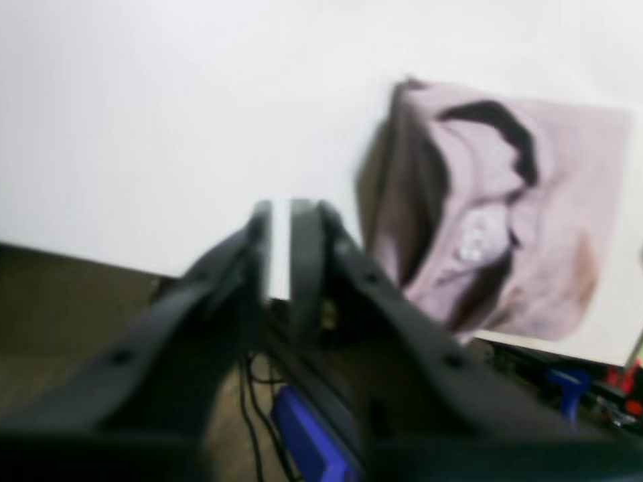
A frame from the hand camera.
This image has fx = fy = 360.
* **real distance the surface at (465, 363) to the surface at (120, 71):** 16cm.
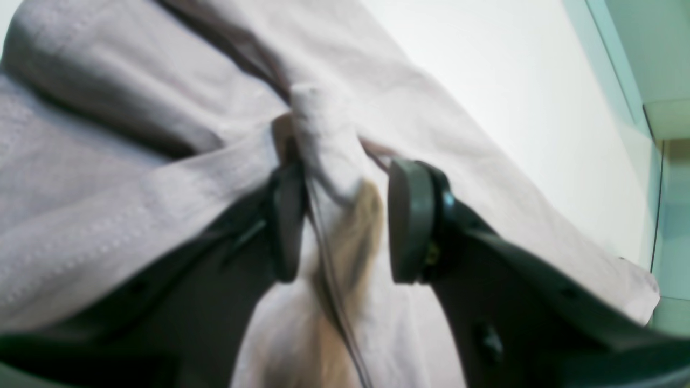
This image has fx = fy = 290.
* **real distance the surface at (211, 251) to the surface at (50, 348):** 3cm.
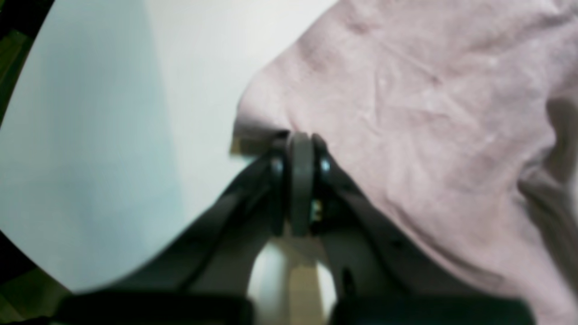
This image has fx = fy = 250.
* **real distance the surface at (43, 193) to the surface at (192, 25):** 12cm.
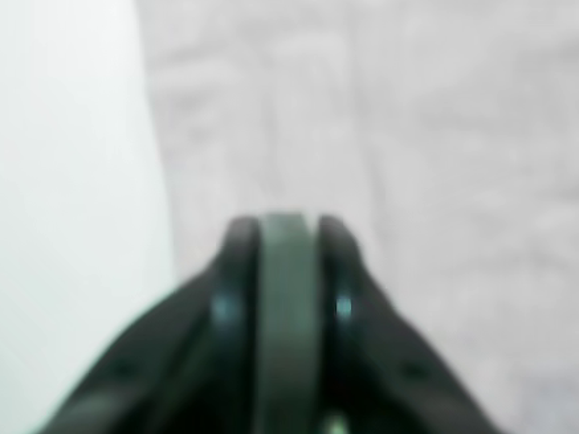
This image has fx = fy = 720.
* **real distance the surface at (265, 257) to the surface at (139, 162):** 11cm.
